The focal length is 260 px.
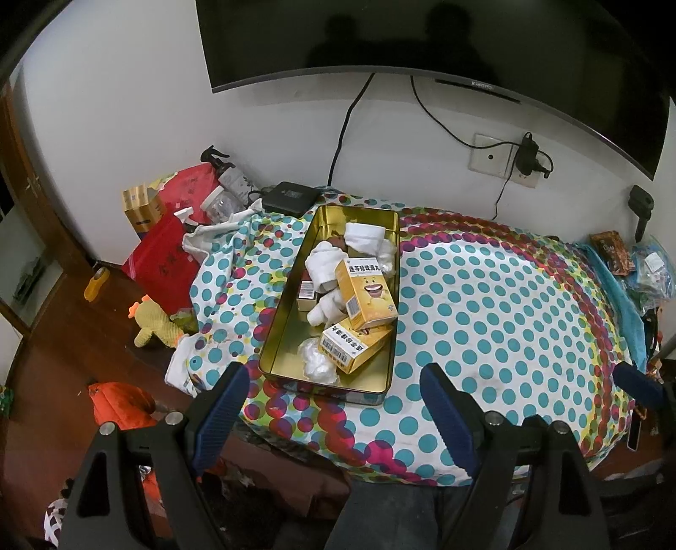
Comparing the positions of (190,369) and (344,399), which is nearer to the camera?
(344,399)

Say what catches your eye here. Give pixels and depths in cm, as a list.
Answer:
- crumpled plastic wrap [317, 361]: 30.2 cm
- gold metal tin [278, 325]: 34.6 cm
- black box [292, 196]: 55.9 cm
- plush toy [154, 325]: 50.1 cm
- polka-dot cloth [485, 305]: 38.2 cm

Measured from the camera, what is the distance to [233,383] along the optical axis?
0.095 m

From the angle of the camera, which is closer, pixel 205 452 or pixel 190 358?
pixel 205 452

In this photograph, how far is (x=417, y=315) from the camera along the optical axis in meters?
0.380

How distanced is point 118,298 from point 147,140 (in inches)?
47.18

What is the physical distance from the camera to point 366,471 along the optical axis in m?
0.273

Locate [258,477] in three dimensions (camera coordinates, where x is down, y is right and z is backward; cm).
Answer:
(63.4, -25.6, -69.5)

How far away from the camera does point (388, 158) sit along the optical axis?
1.625ft

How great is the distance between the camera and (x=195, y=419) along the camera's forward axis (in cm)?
7.0

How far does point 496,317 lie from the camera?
0.366 meters

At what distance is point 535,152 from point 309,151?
0.486 meters

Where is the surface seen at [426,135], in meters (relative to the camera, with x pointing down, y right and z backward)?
(-0.314, 0.186, -0.430)

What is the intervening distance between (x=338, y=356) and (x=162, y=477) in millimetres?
250

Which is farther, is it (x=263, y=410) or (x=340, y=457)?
(x=263, y=410)

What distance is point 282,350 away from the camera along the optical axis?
0.349 metres

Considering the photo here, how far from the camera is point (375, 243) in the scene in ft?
1.270

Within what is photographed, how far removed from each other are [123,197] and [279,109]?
0.405m
